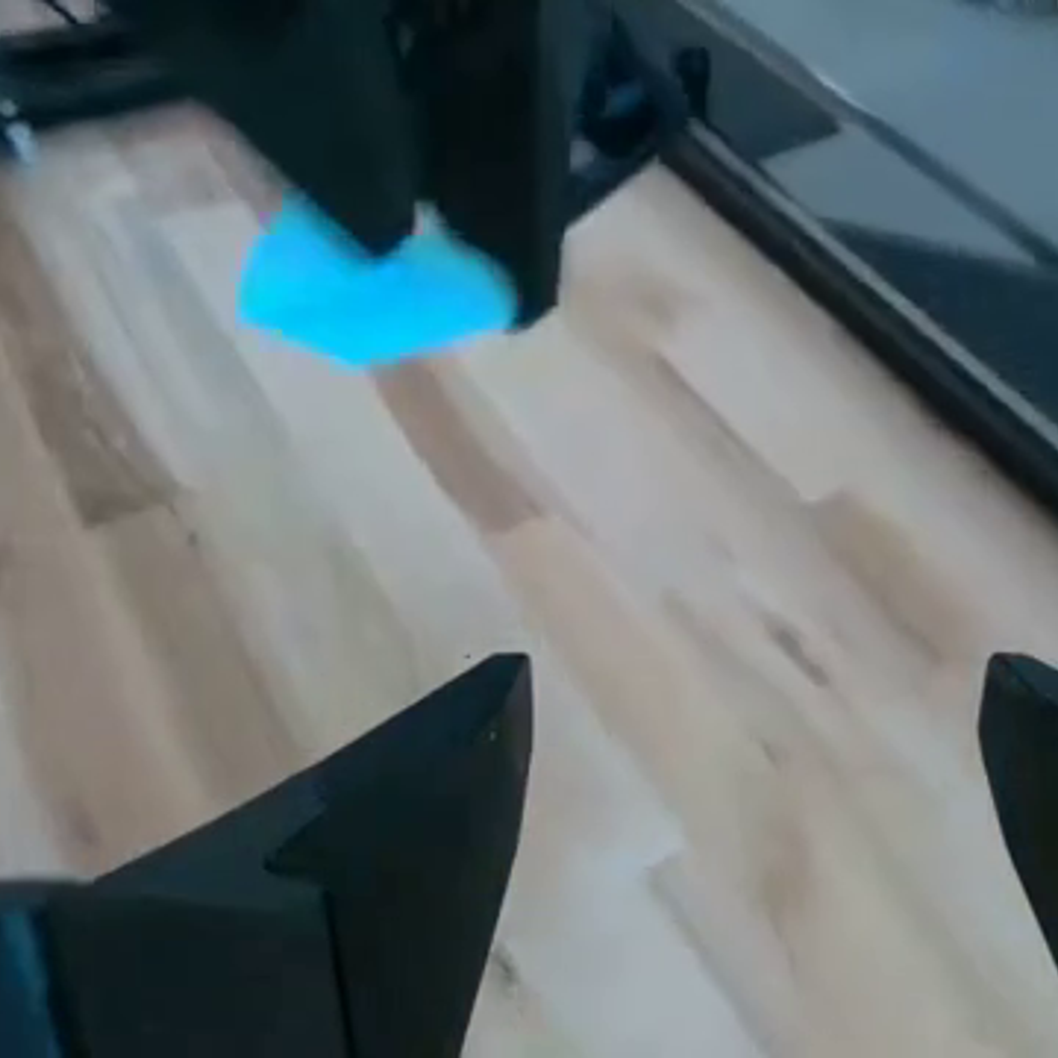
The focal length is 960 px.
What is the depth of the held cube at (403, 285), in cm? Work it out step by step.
Physical span ≈ 4.4 cm
Endpoints: (240, 271), (516, 296)
Span in pixels = √((516 − 240)² + (296 − 271)²) = 277 px
Distance = focal length × physical span ÷ span in pixels = 960 × 4.4 ÷ 277 = 15.2 cm
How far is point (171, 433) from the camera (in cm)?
41.8
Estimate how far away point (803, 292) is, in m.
0.523
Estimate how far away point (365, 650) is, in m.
0.363
